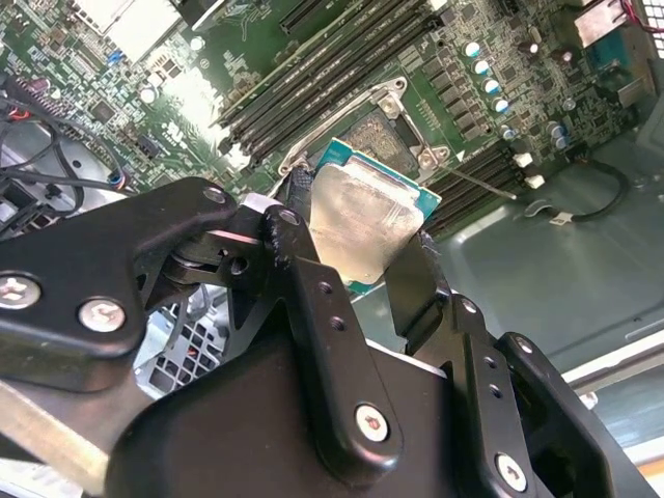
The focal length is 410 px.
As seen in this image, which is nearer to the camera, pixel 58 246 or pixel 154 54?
pixel 58 246

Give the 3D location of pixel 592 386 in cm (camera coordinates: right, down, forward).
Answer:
(12.1, 6.4, 18.7)

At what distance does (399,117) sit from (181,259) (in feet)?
0.67

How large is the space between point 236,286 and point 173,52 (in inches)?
7.83

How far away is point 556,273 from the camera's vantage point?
23.9 cm

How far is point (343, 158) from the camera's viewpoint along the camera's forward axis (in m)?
0.14

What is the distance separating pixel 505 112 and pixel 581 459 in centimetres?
23.2

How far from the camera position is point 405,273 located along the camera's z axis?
145 millimetres

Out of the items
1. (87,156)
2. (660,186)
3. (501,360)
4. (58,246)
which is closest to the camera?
(58,246)

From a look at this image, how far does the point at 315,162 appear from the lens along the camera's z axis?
279 millimetres

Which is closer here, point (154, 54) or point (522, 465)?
point (522, 465)

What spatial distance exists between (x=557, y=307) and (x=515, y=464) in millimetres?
179

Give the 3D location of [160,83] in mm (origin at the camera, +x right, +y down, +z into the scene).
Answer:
(-105, -102, 254)

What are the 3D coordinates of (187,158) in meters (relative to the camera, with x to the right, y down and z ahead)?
(-0.098, -0.061, 0.282)

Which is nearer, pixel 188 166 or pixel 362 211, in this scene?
pixel 362 211

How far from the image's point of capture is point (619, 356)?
0.18 m

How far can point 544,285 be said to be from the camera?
0.24 meters

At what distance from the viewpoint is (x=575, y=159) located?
0.932ft

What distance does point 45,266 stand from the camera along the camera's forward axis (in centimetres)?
6.3

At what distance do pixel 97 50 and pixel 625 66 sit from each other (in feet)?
1.03

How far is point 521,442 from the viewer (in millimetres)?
75

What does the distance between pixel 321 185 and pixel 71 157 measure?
0.24m

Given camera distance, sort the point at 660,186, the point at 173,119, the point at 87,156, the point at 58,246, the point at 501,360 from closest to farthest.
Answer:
the point at 58,246 → the point at 501,360 → the point at 660,186 → the point at 173,119 → the point at 87,156
